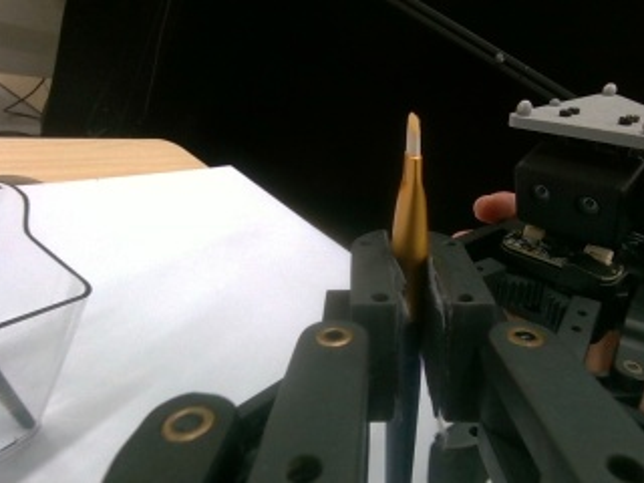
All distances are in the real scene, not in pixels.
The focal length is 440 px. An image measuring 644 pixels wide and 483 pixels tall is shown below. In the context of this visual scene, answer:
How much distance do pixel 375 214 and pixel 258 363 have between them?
95.1 centimetres

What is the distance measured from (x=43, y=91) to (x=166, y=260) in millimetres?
1883

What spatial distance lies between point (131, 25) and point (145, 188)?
106.9 centimetres

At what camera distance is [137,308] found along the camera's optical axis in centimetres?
30.9

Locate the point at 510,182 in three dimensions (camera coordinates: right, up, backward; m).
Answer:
(0.478, 0.151, -1.067)

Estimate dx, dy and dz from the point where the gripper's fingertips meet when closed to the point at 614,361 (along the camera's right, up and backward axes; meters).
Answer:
(0.072, -0.030, -0.016)

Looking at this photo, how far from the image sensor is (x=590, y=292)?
0.15 meters

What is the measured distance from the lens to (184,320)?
12.60 inches

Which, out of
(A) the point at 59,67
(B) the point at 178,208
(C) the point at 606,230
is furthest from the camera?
(A) the point at 59,67

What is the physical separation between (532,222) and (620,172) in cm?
4.1

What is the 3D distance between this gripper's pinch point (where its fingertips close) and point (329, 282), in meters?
0.35

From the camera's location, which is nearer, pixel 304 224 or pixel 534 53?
pixel 304 224

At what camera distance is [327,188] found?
4.193ft

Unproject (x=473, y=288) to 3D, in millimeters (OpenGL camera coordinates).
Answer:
(29, -9, -80)

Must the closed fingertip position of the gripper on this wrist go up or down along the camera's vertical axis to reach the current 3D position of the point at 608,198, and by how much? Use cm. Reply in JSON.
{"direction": "up", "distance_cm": 2.4}

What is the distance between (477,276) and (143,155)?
53.9 centimetres

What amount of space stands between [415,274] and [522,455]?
41mm

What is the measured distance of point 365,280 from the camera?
86 millimetres

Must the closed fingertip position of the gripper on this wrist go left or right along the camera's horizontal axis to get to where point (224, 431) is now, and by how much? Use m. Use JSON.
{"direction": "left", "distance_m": 0.032}

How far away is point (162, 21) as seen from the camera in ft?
4.35

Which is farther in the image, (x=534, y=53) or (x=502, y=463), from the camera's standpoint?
(x=534, y=53)

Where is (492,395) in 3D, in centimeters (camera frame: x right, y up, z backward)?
(2.9, -2.6, -7.1)

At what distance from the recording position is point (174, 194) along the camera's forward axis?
0.47 m

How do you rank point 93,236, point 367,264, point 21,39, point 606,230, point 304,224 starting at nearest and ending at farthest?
point 367,264 < point 606,230 < point 93,236 < point 304,224 < point 21,39

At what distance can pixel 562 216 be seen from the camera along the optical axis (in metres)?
0.17

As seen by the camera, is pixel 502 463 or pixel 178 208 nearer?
pixel 502 463

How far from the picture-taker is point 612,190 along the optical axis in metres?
0.15
